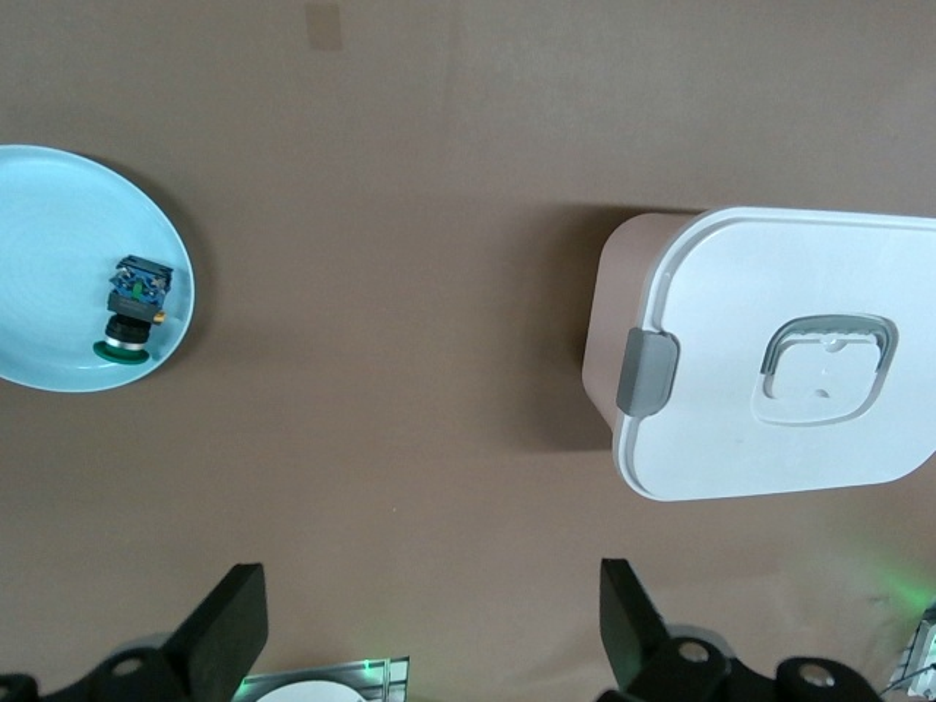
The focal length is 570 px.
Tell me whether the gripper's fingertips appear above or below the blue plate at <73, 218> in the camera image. below
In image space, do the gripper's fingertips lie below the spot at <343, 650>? no
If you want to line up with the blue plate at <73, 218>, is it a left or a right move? left
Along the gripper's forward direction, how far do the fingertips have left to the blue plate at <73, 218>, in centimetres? roughly 26.0 centimetres
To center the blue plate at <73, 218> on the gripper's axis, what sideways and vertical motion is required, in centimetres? left: 28.3 centimetres, then up: 14.2 centimetres
